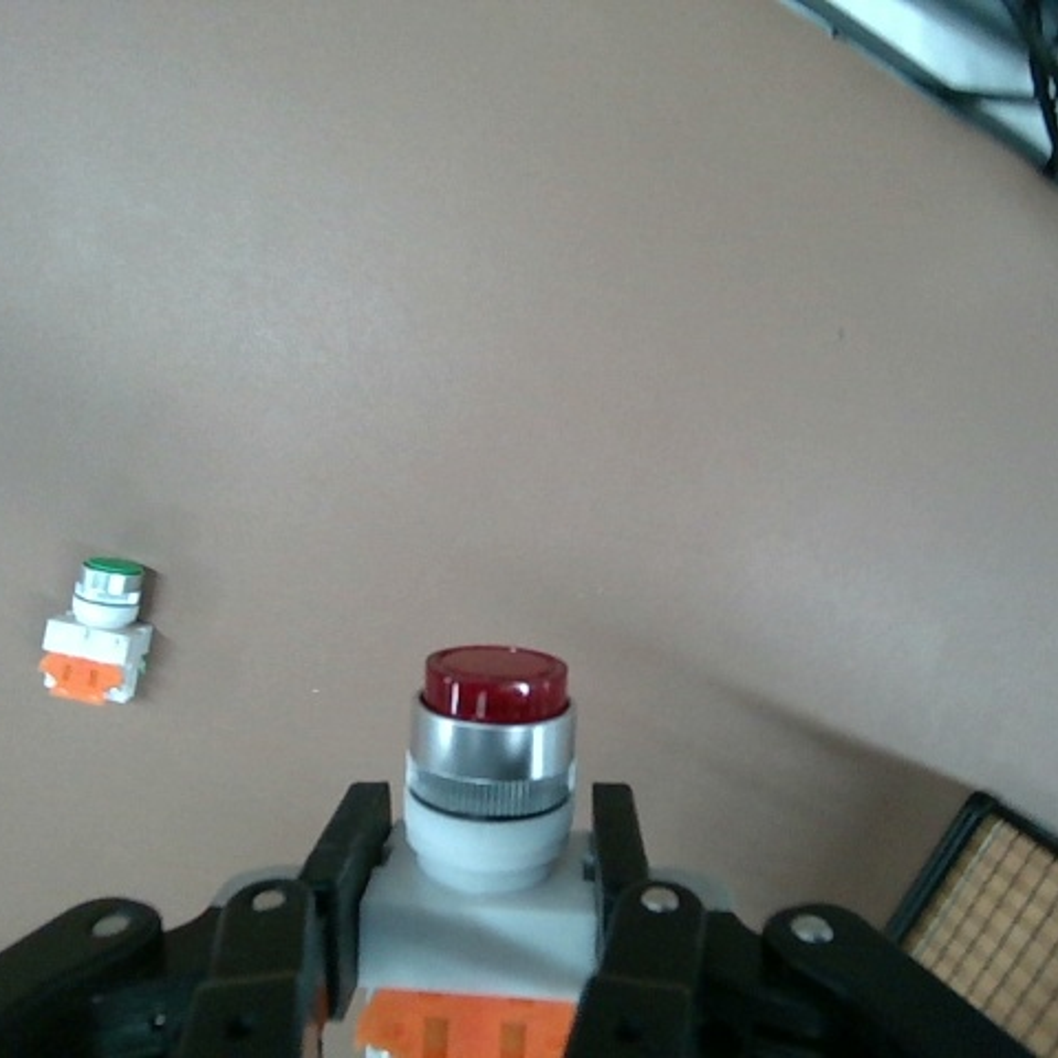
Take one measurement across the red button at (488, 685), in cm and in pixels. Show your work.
Real span ~ 2.3 cm
Opposite edges: (426, 685), (565, 685)
Span in the image = 565 - 426 = 139 px
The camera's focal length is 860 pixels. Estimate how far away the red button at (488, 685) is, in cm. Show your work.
Depth = focal length * real span / span in the image = 860 * 2.3 / 139 = 14.2 cm
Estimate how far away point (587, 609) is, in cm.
42.4
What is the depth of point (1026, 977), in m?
0.376
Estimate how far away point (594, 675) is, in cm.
42.8
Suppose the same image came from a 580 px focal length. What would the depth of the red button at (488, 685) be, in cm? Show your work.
Depth = focal length * real span / span in the image = 580 * 2.3 / 139 = 9.6 cm
